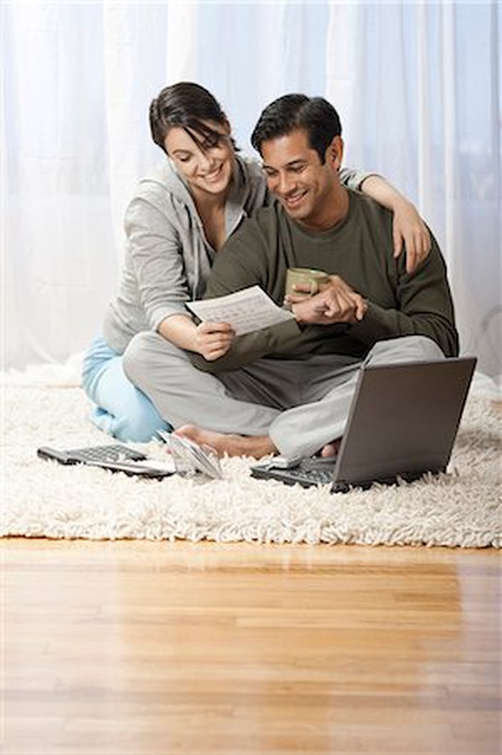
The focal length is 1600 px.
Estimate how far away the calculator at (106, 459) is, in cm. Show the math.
Endpoints: (40, 447), (176, 469)
Physical size ~ 27.8 cm
Size in pixels = sqrt((176 - 40)**2 + (469 - 447)**2) = 138 px
Distance from the camera = focal length * physical size / size in pixels = 1600 * 27.8 / 138 = 322.3 cm
